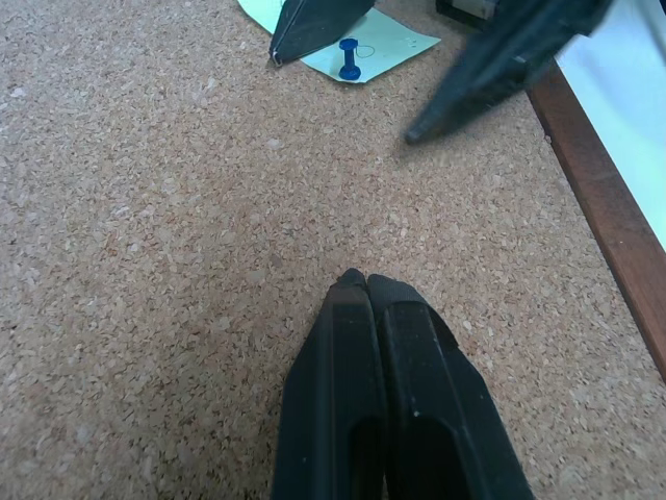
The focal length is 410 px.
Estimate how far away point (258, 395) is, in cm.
9.0
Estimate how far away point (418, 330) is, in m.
0.072
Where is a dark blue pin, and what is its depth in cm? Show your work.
Pixel: (350, 72)
Endpoints: (350, 39), (350, 80)
Size in the image = 80 - 39 = 41 px
Physical size ≈ 1.3 cm
Distance from the camera = focal length × physical size / size in the image = 410 × 1.3 / 41 = 13.0 cm
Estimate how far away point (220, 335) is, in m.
0.096
